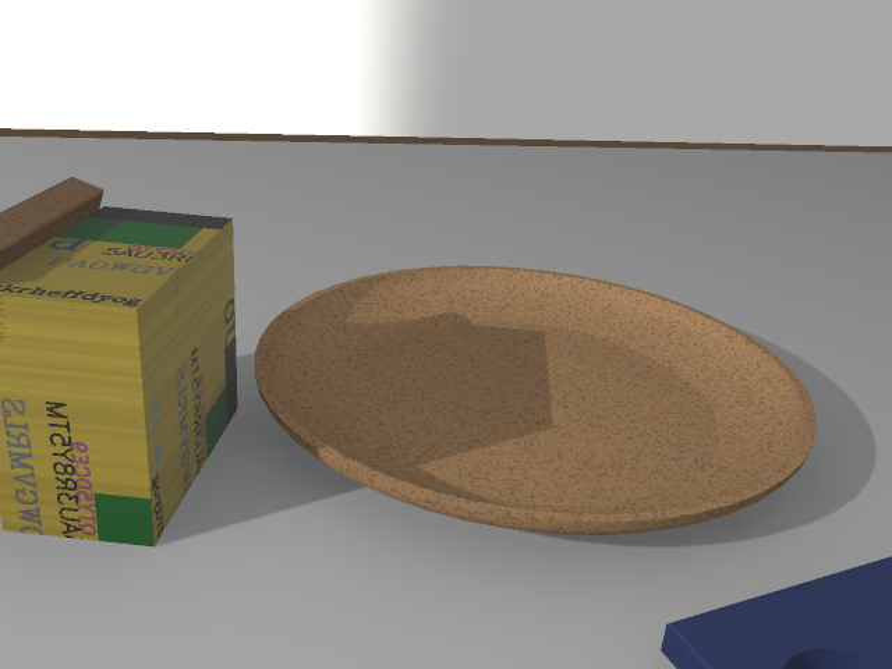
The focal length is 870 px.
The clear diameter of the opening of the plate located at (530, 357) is 18 cm.
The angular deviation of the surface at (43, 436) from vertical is 0 deg.
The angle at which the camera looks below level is 24 deg.
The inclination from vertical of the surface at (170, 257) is 90 deg.
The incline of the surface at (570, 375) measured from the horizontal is 0 deg.
